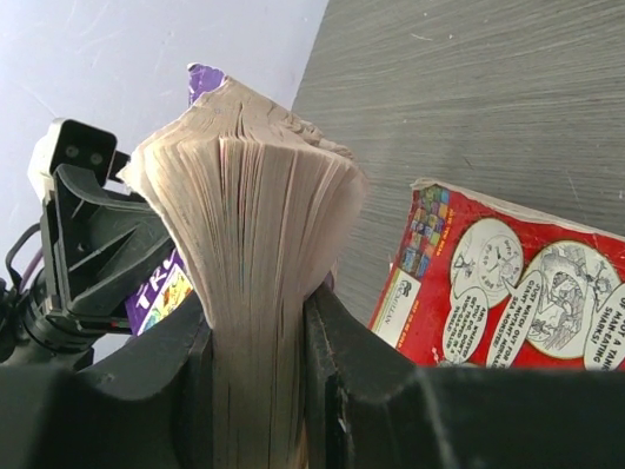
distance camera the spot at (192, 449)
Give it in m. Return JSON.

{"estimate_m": 0.082}

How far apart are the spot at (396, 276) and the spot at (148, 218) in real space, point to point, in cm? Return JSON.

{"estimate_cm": 14.7}

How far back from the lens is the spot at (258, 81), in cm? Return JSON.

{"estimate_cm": 72.6}

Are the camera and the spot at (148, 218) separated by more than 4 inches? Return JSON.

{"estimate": true}

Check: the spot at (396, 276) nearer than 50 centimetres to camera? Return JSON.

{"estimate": true}

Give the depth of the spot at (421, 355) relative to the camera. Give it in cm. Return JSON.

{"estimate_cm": 27.0}

